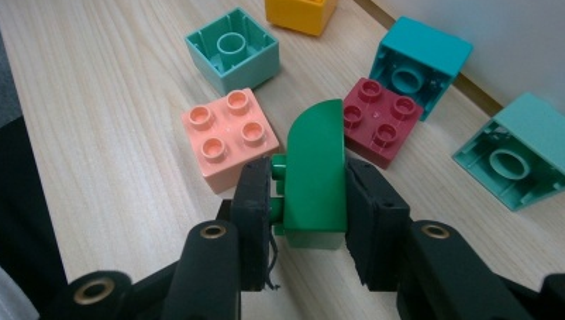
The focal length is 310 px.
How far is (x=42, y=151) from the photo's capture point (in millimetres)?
142

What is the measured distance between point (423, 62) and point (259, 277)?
0.10 m

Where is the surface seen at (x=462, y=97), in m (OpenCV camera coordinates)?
(0.086, -0.030, 0.147)

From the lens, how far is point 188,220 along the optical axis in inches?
4.95

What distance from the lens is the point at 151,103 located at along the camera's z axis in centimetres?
15.2

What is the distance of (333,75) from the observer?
0.511 ft

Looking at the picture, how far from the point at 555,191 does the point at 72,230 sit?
180 millimetres

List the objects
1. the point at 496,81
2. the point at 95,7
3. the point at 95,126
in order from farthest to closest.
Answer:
the point at 95,7 → the point at 95,126 → the point at 496,81

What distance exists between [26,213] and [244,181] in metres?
0.20

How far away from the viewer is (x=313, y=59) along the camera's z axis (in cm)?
16.1

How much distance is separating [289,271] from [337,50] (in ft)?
0.38

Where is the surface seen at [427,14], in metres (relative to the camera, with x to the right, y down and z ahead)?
(0.065, -0.065, 0.137)

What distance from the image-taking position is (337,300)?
111 mm

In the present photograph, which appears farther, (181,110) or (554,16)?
(181,110)

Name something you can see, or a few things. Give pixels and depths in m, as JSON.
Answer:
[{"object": "pink block", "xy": [227, 137], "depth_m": 0.120}, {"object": "light green block", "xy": [233, 51], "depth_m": 0.146}, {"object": "teal block", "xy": [421, 59], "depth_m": 0.118}, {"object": "counter", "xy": [107, 99], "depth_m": 0.155}, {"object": "yellow block", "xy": [303, 9], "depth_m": 0.152}, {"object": "dark red block", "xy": [381, 120], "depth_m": 0.132}]

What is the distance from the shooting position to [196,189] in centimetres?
13.1

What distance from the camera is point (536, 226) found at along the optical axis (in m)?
0.12

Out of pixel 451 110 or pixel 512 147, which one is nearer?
pixel 512 147
